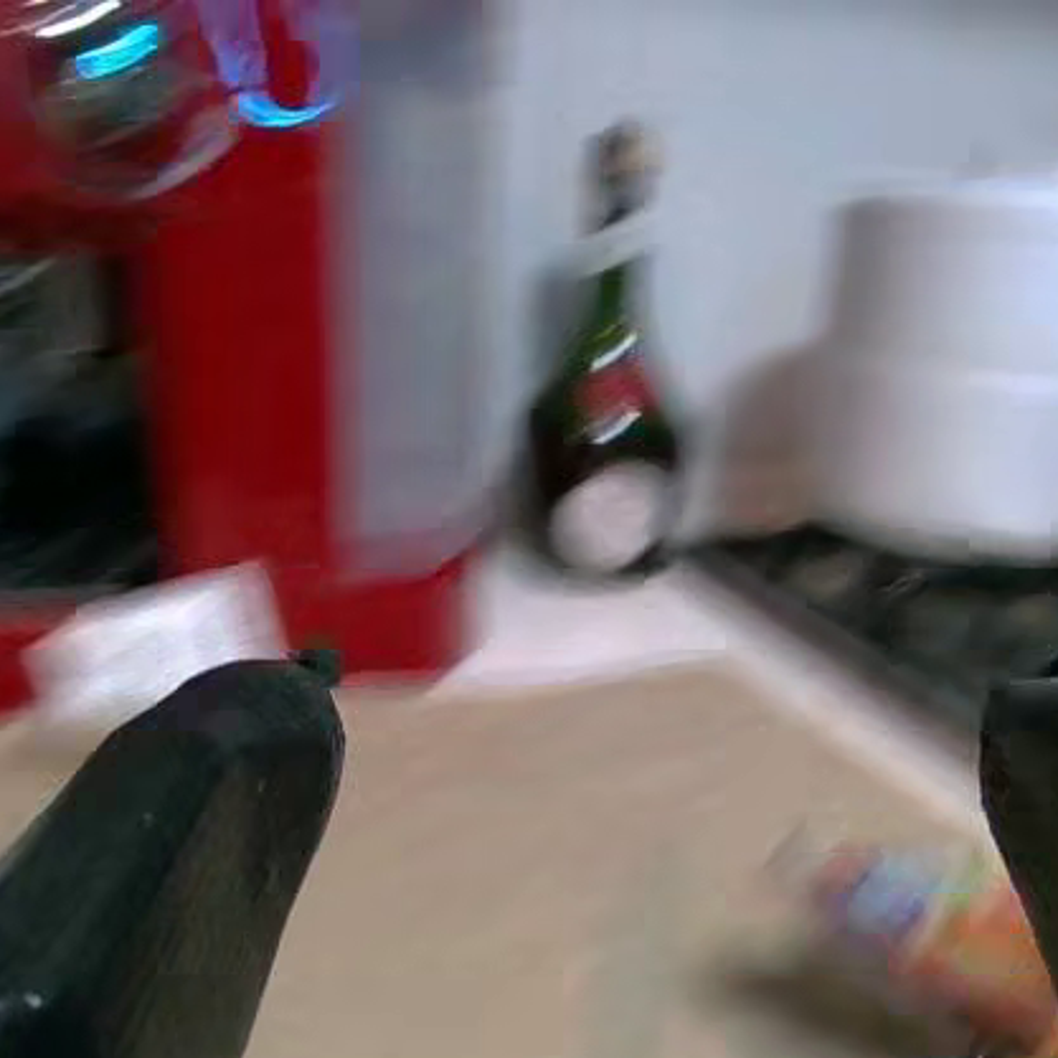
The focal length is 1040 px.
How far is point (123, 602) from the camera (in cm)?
36.7
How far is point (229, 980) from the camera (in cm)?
7.5
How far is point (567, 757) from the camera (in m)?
0.367
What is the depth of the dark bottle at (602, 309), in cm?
52.1
